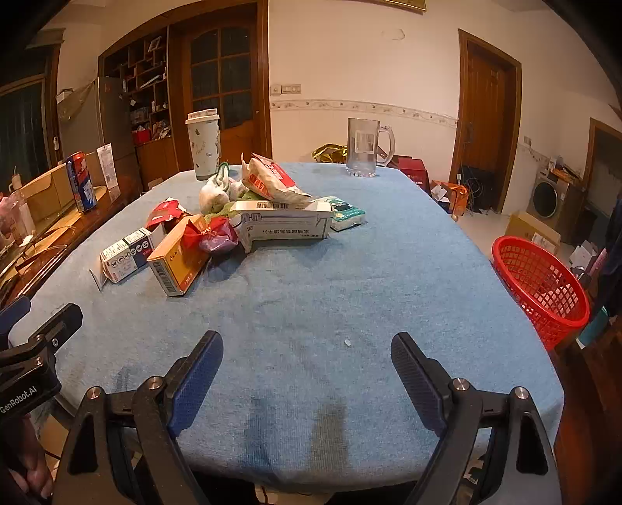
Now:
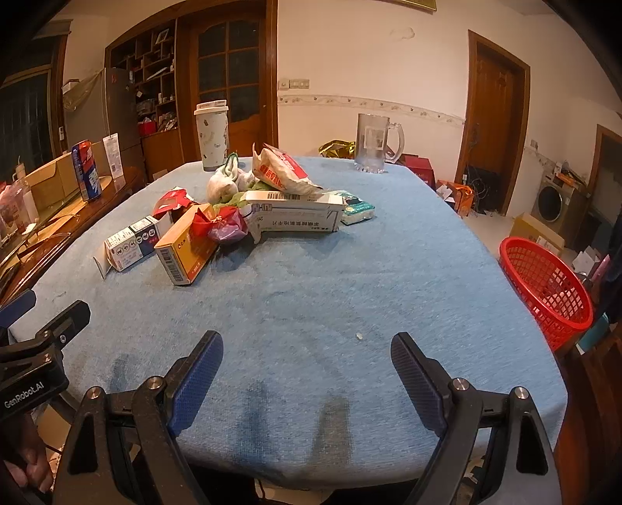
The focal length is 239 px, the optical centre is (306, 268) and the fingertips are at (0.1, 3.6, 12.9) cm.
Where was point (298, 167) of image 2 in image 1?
[286, 176]
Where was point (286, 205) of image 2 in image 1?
[275, 214]
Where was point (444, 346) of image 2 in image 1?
[433, 350]
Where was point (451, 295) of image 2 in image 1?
[441, 298]
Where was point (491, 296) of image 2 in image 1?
[484, 298]
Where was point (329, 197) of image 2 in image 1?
[317, 204]
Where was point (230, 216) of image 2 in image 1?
[220, 227]
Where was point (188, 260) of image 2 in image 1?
[180, 272]
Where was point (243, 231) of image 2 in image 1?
[234, 241]
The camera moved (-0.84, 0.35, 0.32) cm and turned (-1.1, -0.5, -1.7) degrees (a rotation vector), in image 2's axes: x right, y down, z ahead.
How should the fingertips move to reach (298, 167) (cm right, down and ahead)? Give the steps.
Match in image 1: (286, 176)
Lens distortion: small
With the camera's turn undone = (286, 176) rotated by (1.1, 0.5, 1.7) degrees = (291, 170)
Parallax in x = 291 - 298 = -7 px, too small to triangulate
Depth ≈ 25.9 cm
Right of the camera ≈ -1.0 cm
Down from the camera ≈ -11.6 cm
Offset = (right, down, depth) - fingertips = (-1.0, -11.6, 25.9) - (0.1, 3.6, 12.9) = (-1.1, -15.2, 13.0) cm
Is that point where the fingertips would close? no
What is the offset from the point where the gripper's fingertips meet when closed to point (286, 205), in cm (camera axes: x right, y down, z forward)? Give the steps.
Match in image 1: (275, 214)
Lens distortion: small
With the camera's turn undone = (275, 214) rotated by (1.1, 0.5, 1.7) degrees = (279, 208)
Parallax in x = 279 - 286 = -7 px, too small to triangulate
Depth ≈ 26.5 cm
Right of the camera ≈ -2.3 cm
Down from the camera ≈ -7.2 cm
Offset = (right, down, depth) - fingertips = (-2.3, -7.2, 26.5) - (0.1, 3.6, 12.9) = (-2.4, -10.8, 13.6) cm
Is that point where the fingertips would close? no
